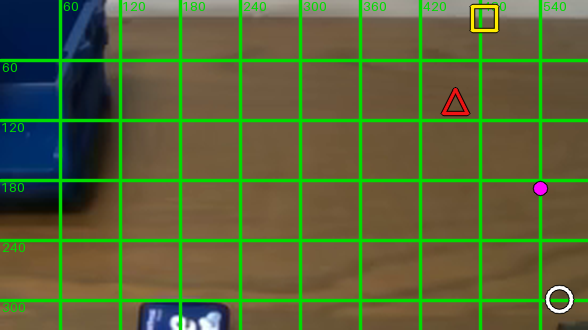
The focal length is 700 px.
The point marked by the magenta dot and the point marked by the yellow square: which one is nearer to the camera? Of the two, the point marked by the magenta dot and the point marked by the yellow square, the one nearest the camera is the point marked by the magenta dot.
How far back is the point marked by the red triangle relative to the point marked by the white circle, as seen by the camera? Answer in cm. The offset in depth of the point marked by the red triangle relative to the point marked by the white circle is 15.5 centimetres.
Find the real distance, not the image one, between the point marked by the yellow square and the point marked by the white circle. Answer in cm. The vector from the point marked by the yellow square to the point marked by the white circle has a length of 34.1 centimetres.
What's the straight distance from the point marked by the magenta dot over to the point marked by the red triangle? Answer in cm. The 3D distance between the point marked by the magenta dot and the point marked by the red triangle comes to 10.5 centimetres.
